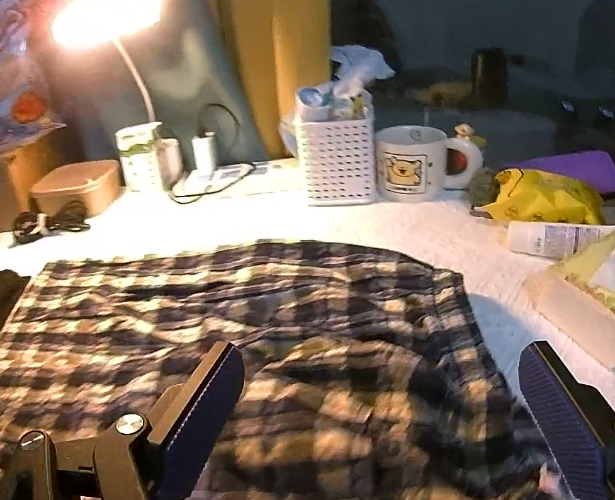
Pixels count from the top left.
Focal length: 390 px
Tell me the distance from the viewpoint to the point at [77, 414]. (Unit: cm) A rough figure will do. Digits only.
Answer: 23
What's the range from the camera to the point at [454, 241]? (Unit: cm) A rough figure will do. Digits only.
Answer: 40
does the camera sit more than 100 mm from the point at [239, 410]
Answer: yes
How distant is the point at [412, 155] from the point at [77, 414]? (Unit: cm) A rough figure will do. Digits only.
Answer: 45
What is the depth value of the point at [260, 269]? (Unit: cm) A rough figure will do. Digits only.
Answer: 37
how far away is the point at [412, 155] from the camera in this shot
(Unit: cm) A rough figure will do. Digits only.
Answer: 46
